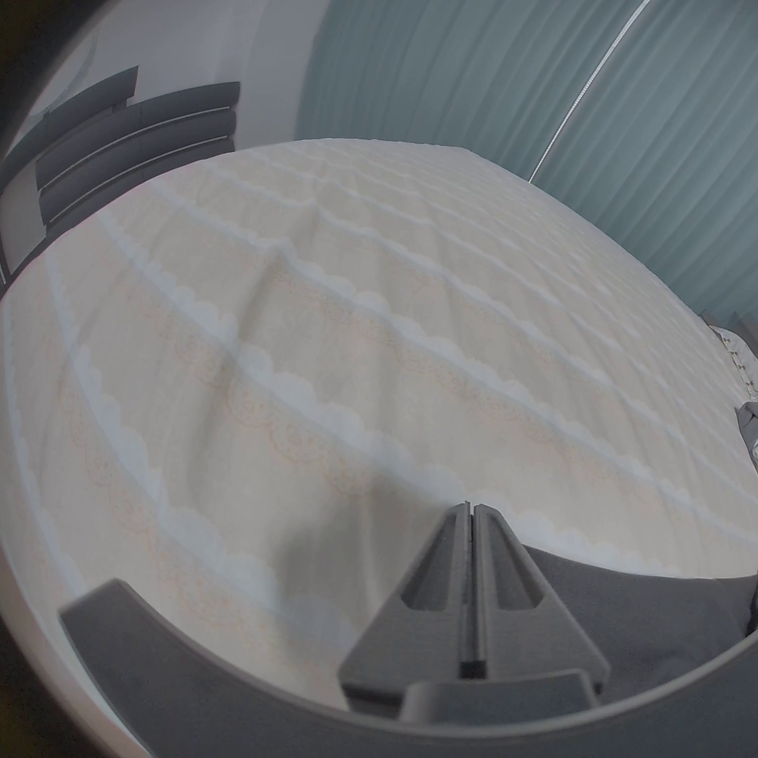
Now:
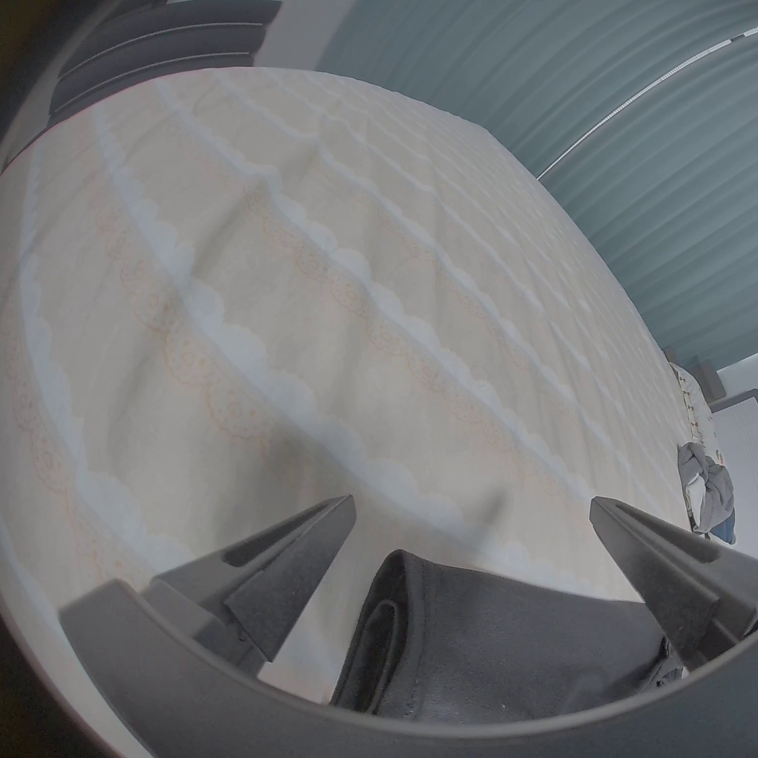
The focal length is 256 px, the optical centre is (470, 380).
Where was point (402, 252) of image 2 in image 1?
[414, 283]
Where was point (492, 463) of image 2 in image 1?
[534, 455]
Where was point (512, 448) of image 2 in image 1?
[553, 438]
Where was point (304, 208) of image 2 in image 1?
[320, 266]
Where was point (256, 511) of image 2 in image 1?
[322, 522]
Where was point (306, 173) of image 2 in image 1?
[313, 235]
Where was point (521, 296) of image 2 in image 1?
[535, 296]
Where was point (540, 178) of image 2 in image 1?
[532, 178]
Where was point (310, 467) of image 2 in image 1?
[365, 479]
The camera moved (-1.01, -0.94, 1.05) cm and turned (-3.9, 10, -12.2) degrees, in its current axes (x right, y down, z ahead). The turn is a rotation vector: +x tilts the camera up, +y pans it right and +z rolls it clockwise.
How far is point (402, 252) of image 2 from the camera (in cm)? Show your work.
Same point in image 1: (414, 283)
Lens distortion: too large to triangulate
Estimated depth ≈ 16.8 cm
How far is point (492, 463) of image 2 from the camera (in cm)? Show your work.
Same point in image 1: (534, 455)
Lens distortion: small
With the camera's turn undone = (534, 455) rotated by (3.9, -10, 12.2) degrees = (473, 442)
Shift in y = 442 - 463 = -21 px
Pixels from centre = 442 - 380 = 62 px
Depth = (focal length * move down - pixels from centre * move ahead) / shift = (256 * (-0.94) - 62 * 1.05) / (-21) = (-240.64 - 65.1) / (-21) = -305.74 / (-21) = 14.6 cm
